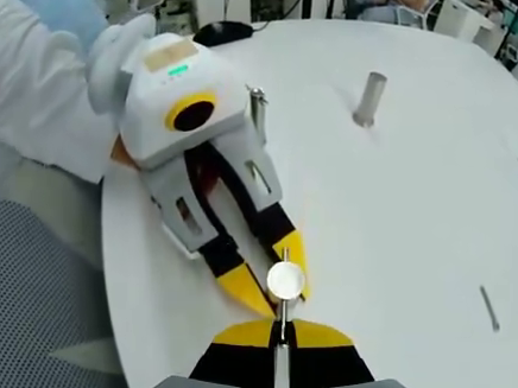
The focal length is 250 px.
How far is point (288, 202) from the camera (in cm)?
21.7
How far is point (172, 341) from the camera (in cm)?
15.8
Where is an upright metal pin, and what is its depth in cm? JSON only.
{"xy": [286, 280], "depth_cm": 12.1}
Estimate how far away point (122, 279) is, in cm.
17.7
